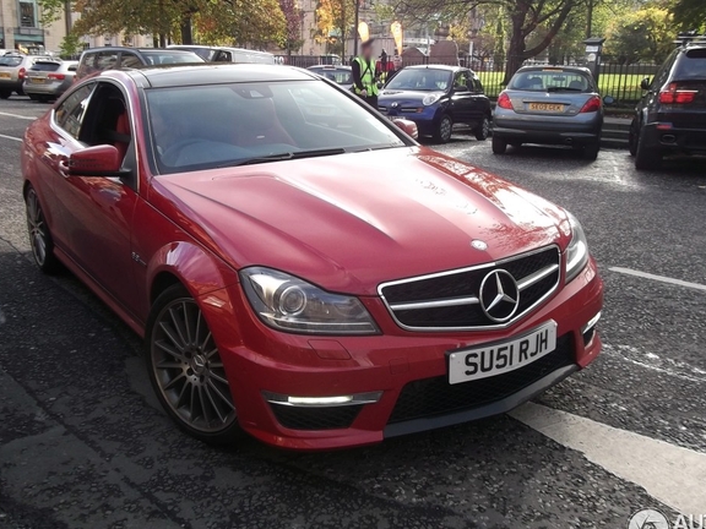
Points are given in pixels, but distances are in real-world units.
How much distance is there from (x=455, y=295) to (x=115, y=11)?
103ft

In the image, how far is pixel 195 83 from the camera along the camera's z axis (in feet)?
14.1

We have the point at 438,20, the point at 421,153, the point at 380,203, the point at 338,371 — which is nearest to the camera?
the point at 338,371

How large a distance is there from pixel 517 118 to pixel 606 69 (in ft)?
34.5

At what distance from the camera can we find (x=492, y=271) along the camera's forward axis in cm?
288

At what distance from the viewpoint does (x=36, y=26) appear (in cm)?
7335

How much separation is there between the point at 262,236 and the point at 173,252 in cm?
46

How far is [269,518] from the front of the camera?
2.62 m

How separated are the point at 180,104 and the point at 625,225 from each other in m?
4.85

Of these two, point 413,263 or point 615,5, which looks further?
point 615,5

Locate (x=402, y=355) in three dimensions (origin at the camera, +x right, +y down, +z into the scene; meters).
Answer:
(0.17, 0.32, 2.66)

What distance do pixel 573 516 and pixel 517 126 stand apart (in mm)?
10633

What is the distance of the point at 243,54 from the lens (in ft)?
68.2

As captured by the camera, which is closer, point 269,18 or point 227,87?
point 227,87

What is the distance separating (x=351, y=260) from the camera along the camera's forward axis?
9.15ft

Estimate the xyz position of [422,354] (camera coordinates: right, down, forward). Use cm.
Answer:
(24, 32, 268)

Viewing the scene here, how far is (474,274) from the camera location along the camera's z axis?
2.84 metres

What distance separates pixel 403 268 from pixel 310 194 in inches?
30.1

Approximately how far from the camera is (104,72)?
4758mm

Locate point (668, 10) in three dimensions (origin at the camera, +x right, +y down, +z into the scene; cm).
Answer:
(667, -538, 1605)

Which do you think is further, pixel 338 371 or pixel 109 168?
pixel 109 168

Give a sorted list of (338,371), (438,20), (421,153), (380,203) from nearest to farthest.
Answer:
(338,371) → (380,203) → (421,153) → (438,20)

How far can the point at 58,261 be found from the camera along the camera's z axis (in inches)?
212
